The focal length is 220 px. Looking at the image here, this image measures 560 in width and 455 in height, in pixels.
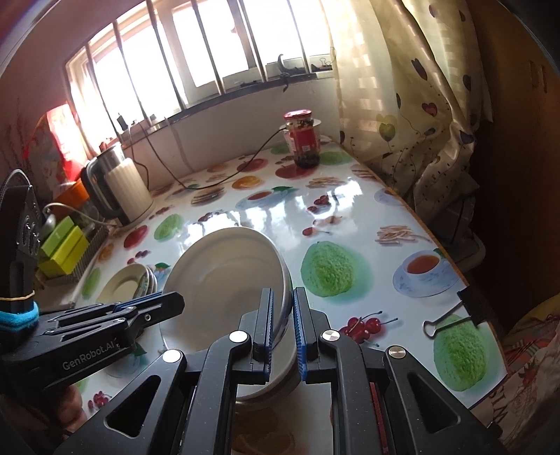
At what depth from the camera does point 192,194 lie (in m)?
0.562

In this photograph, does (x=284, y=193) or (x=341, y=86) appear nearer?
(x=284, y=193)

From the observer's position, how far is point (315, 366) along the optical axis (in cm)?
6.7

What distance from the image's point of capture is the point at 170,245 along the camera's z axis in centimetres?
40.0

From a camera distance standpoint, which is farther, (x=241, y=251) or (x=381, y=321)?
(x=381, y=321)

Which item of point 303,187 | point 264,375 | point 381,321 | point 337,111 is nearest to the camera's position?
point 264,375

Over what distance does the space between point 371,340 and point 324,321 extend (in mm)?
141

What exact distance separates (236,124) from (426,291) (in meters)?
0.673

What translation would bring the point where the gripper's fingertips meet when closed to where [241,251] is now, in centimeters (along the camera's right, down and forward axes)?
(-3.0, -2.6, 3.4)

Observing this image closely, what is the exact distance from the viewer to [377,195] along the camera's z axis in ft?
1.156

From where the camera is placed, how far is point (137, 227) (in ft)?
1.677

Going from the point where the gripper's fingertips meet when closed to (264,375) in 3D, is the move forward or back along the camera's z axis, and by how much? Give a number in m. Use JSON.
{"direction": "back", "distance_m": 0.064}

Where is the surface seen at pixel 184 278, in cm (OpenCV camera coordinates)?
(-7.9, 3.4, 16.6)

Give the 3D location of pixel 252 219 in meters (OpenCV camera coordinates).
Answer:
(-0.049, -0.033, 0.392)

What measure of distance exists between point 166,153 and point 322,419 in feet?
2.646

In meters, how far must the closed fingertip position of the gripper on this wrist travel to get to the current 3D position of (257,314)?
0.035

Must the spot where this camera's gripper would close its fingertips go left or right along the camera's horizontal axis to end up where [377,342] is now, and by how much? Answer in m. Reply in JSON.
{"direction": "right", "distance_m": 0.099}

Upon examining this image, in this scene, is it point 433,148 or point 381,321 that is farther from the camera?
point 433,148

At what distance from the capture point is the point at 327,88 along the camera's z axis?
22.19 inches

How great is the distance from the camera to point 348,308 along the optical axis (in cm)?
22.5

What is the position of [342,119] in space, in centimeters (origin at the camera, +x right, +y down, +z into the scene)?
(18.6, -35.0, 55.0)

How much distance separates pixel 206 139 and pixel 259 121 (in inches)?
7.31

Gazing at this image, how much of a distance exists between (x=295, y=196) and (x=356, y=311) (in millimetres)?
263

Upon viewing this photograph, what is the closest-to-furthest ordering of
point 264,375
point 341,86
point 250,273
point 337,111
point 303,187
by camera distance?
point 264,375
point 250,273
point 303,187
point 341,86
point 337,111

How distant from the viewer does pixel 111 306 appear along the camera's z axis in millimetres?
129

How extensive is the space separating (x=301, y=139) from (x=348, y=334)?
1.349 feet

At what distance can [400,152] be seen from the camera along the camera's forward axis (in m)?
0.481
